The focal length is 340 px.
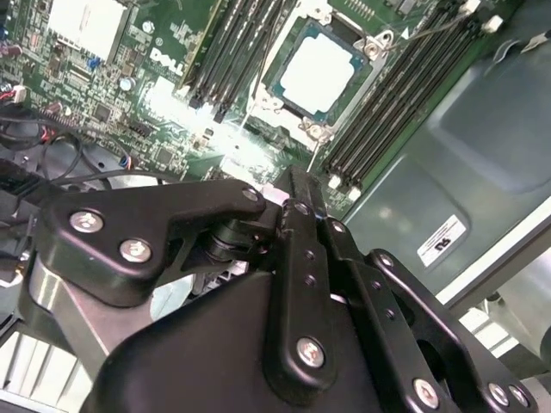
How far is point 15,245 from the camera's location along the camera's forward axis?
24.4 centimetres

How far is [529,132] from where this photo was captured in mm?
175

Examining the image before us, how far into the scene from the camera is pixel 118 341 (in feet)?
0.20

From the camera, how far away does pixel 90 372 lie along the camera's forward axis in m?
0.06

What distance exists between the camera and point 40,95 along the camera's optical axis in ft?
0.89

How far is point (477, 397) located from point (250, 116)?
23.6 cm

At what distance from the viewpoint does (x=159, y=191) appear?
91 mm

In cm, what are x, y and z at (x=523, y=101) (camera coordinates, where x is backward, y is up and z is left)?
(-19.1, 5.9, -14.1)

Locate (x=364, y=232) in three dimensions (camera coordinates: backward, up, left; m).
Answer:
(-0.273, -0.022, -0.072)

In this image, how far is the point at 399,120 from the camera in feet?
0.89

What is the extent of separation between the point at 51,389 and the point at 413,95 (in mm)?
588

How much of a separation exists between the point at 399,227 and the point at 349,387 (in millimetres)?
181

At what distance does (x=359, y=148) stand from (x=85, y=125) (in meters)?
0.23

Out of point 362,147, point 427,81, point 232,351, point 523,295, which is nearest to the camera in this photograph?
point 232,351

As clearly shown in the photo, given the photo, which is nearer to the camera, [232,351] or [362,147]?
[232,351]

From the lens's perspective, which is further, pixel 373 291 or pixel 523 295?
pixel 523 295

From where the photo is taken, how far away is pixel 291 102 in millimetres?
263

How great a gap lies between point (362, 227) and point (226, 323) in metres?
0.23

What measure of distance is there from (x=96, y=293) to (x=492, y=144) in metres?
0.21

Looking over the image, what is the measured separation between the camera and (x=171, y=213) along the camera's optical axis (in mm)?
85

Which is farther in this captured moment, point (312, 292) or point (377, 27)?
point (377, 27)

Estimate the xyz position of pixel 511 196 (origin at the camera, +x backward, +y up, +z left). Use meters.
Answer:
(-0.163, 0.004, -0.115)

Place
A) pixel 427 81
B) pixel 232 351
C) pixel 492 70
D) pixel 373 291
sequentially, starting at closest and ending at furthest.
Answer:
pixel 232 351 → pixel 373 291 → pixel 492 70 → pixel 427 81
